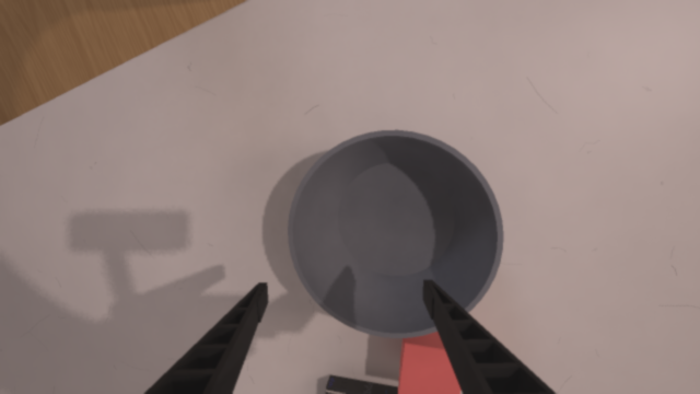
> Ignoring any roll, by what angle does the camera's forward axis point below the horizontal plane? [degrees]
76
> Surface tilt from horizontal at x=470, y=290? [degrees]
79
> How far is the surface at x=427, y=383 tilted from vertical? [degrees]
90
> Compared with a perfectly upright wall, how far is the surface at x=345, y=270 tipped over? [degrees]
30
